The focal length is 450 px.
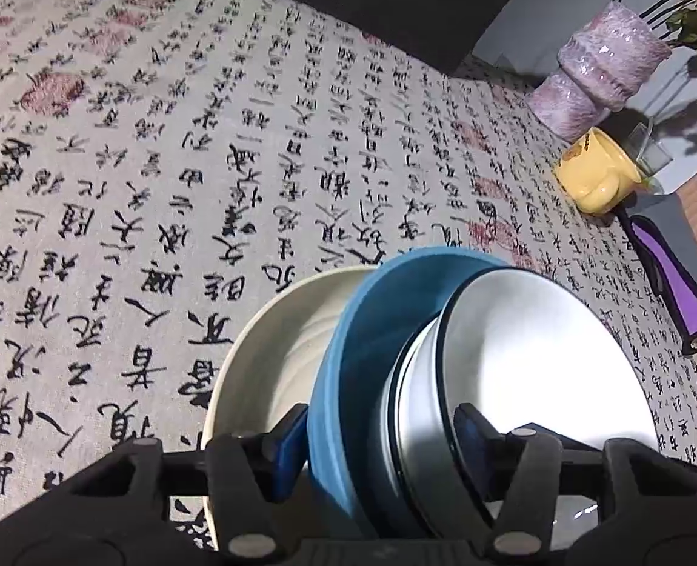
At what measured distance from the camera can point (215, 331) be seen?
8.58 inches

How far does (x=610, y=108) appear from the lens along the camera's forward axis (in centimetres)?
58.8

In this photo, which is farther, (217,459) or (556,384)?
(556,384)

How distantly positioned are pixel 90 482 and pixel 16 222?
0.192 meters

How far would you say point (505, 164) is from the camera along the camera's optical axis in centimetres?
47.3

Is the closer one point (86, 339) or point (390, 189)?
point (86, 339)

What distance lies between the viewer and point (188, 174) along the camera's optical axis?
0.879 feet

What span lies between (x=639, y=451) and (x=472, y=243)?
0.944 ft

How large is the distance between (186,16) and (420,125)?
26.8 cm

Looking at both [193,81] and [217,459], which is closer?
[217,459]

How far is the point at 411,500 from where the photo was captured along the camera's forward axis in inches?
4.24

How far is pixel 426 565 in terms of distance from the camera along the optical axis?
53 millimetres

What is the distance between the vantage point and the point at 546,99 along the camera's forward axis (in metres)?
0.634

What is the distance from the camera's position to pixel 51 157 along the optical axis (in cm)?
22.8

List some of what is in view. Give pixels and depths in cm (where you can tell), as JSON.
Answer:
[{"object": "blue bowl", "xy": [371, 336]}, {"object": "yellow mug", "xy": [601, 173], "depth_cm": 47.4}, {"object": "cream plate", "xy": [268, 348], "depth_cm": 18.9}, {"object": "calligraphy-printed tabletop", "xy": [146, 173], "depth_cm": 25.4}, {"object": "white bowl", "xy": [546, 360], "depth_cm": 17.1}]

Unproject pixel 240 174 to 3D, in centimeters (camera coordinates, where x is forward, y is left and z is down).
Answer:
(28.8, 7.2, -7.2)

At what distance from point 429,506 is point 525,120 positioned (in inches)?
24.85

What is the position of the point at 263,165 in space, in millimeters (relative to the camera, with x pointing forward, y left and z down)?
(301, 59, -80)
